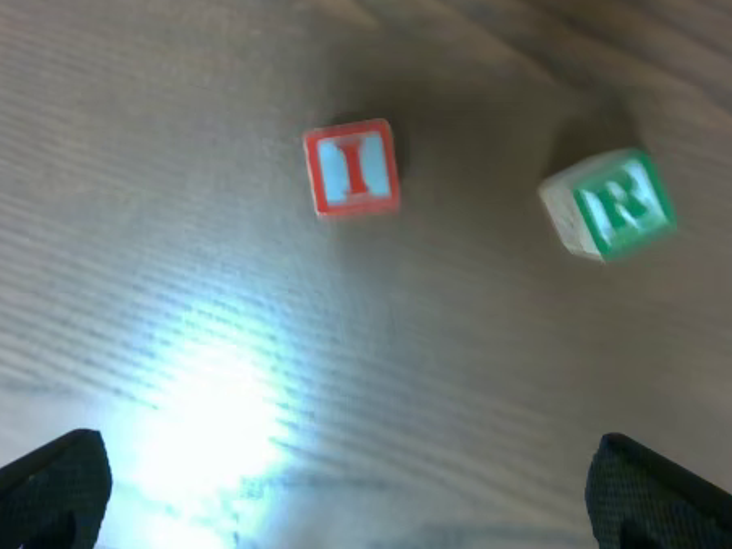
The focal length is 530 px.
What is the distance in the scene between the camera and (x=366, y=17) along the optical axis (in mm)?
204

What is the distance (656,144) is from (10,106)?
0.855 ft

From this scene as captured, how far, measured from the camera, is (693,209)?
21.8 cm

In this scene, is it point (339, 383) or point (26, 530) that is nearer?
point (26, 530)

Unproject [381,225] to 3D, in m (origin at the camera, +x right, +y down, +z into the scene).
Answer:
(0.006, -0.020, 0.216)

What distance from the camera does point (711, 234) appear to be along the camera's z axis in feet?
0.72

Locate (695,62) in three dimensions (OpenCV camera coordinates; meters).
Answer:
(0.129, -0.084, 0.211)

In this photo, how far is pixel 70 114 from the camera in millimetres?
206

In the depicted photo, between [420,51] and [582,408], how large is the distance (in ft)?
0.54

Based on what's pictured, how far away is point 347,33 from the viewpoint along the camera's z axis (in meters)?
0.20

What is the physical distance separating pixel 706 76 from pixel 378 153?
0.455ft

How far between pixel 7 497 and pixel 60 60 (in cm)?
19.2

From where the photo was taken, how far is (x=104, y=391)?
8.72 inches

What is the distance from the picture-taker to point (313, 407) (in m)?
0.23

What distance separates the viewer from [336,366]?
223 mm

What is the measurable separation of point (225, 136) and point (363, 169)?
0.210ft

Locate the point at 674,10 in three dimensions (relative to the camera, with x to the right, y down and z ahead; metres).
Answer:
(0.120, -0.103, 0.208)

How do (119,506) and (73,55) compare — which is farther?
(119,506)

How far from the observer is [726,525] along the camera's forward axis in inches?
2.57

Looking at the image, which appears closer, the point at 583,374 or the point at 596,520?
the point at 596,520

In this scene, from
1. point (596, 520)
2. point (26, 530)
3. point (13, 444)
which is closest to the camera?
point (26, 530)

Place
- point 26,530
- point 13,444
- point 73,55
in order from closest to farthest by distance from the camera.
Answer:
point 26,530
point 73,55
point 13,444

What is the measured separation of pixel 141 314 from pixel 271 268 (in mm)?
59
